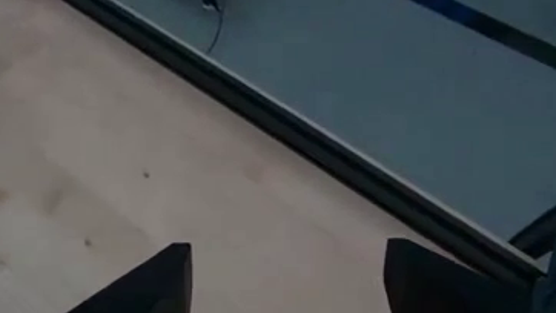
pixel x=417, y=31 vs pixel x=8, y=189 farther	Pixel x=417, y=31
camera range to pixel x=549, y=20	1.66 metres
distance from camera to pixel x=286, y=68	1.57 metres
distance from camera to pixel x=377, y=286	0.37 metres
